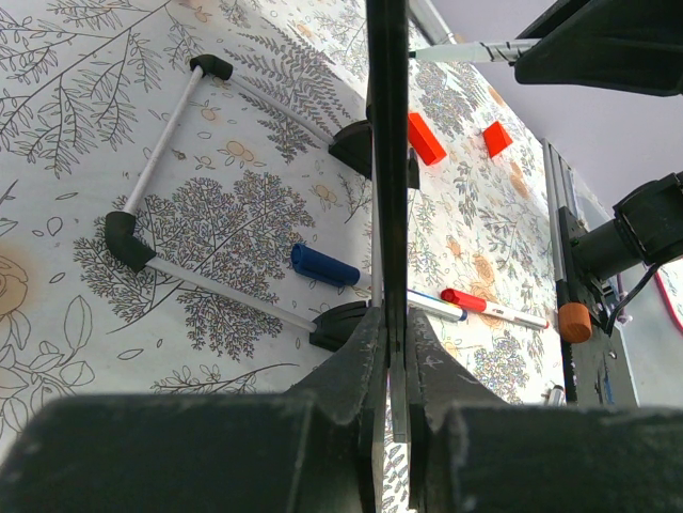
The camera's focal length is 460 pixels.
The horizontal offset in the image from the tool tip to the marker at column 470, row 301 is 2.1 in right.
Moving straight along its axis, the tool tip reaches the level of the marker at column 470, row 301 after 4.5 in.
